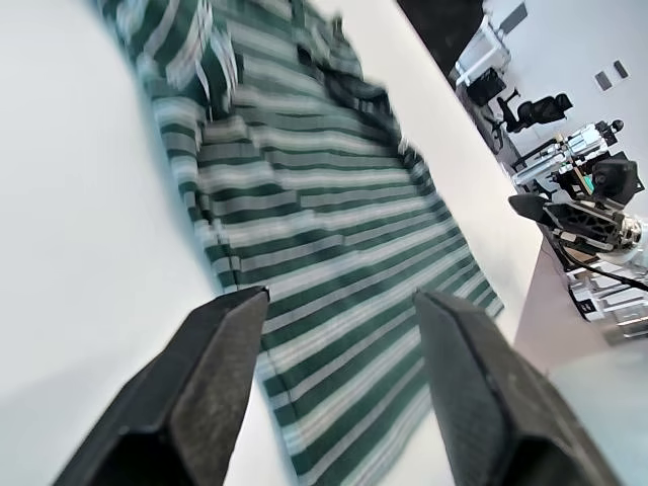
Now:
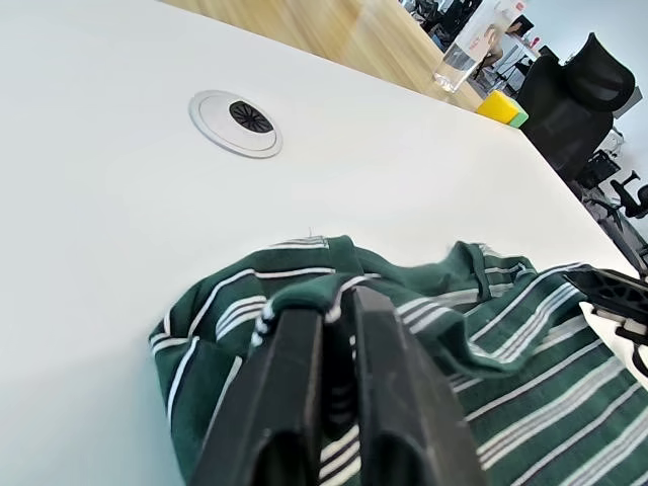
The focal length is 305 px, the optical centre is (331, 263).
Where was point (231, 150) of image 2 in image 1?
out of view
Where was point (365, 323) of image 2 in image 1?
on the gripper
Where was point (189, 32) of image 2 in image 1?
out of view
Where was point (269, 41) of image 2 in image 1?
out of view
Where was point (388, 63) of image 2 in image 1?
out of view
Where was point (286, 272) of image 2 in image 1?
out of view
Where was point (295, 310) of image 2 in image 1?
on the gripper
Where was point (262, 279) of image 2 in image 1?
out of view
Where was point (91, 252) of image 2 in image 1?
out of view
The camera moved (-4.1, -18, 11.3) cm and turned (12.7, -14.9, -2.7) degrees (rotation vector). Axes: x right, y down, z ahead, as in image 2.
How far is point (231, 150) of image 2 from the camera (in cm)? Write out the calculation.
Match in image 1: out of view, so can't triangulate
Depth by eye ≈ 19.4 cm
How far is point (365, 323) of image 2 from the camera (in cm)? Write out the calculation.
Match in image 1: it moves with the camera, so can't triangulate
Depth by eye ≈ 7.1 cm
